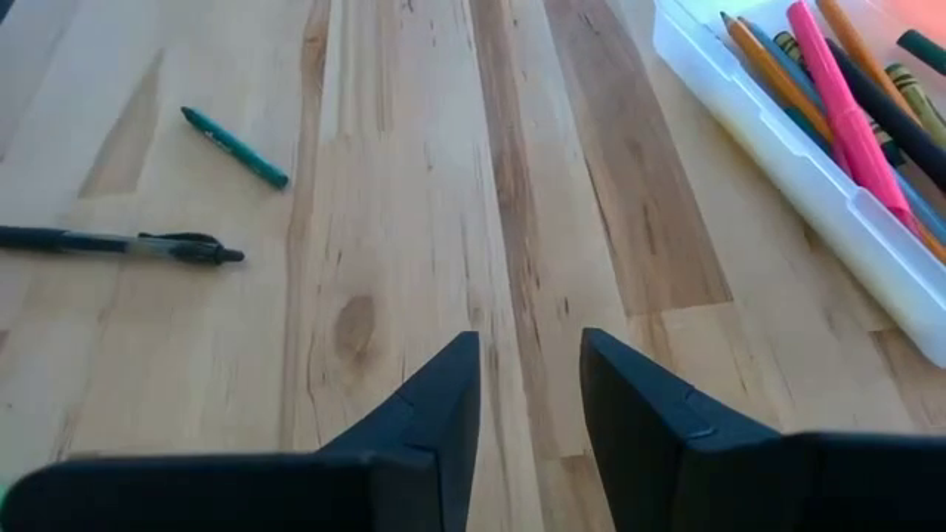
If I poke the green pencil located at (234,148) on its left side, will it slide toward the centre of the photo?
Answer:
Yes.
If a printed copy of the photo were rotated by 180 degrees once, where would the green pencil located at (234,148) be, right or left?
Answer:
Right.
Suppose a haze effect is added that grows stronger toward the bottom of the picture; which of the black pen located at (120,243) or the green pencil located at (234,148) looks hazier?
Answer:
The black pen.
